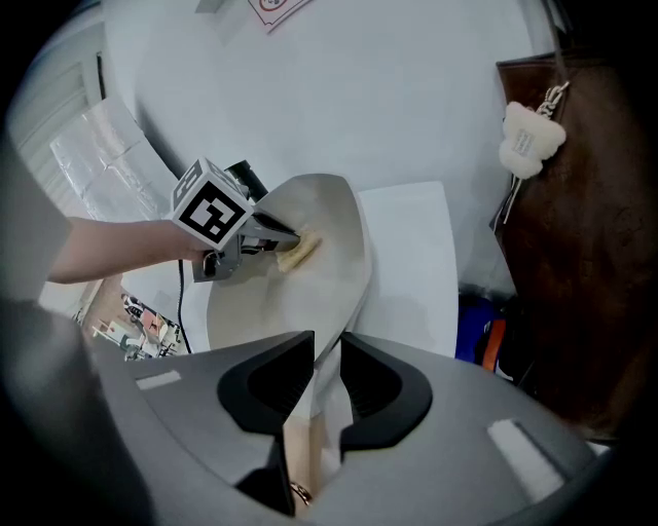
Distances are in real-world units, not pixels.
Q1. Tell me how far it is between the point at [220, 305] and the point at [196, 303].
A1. Approximately 24.2 centimetres.

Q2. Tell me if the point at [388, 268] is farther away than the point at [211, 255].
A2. no

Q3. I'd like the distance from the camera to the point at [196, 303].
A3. Looks like 35.7 centimetres.

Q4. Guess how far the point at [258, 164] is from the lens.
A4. 35.5 centimetres, roughly.

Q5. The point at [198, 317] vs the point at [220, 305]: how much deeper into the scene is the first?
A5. That's about 9.0 centimetres.

